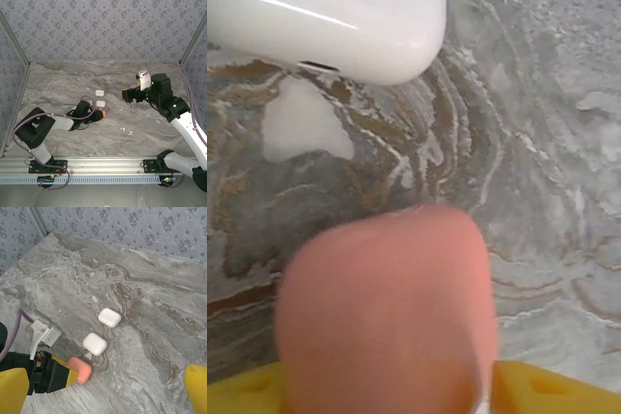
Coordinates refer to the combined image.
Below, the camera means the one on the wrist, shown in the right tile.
Could you tell me the side and height adjustment to line the gripper up with the small white fleck at (306,124) in inches? Left 0.7 inches; up 1.5 inches.
Please give the horizontal and the vertical move that line up the jaws with the salmon-pink rounded plastic charging case at (385,315). Measure in inches. Left 0.1 inches; up 0.8 inches.
Along the approach vector, what's the offset from the TCP to the small white fleck at (306,124) in inches? 1.3 inches.
